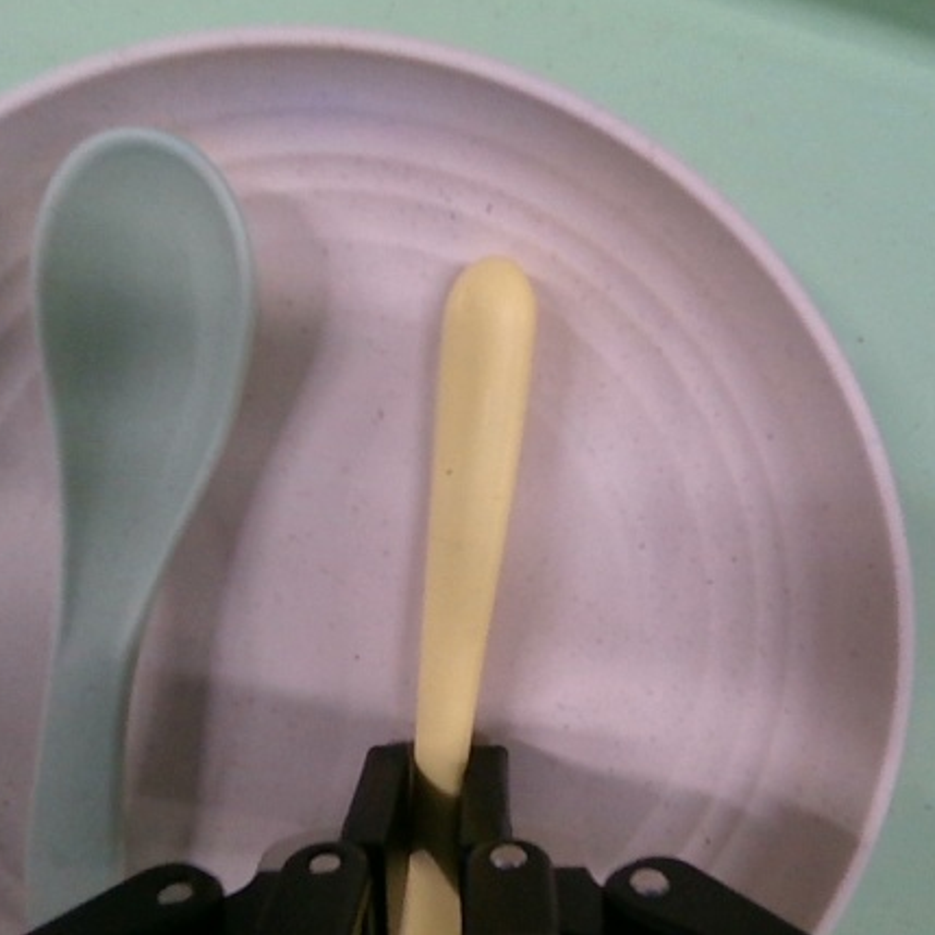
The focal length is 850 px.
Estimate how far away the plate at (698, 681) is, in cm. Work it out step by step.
Actual span ≈ 13.1 cm
Edge pixels: (298, 31), (353, 781)
Apparent span = √((353 - 298)² + (781 - 31)²) = 752 px
Depth = focal length × actual span / apparent span = 850 × 13.1 / 752 = 14.8 cm
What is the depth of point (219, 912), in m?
0.112
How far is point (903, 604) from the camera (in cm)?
13.6
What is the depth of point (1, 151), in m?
0.131
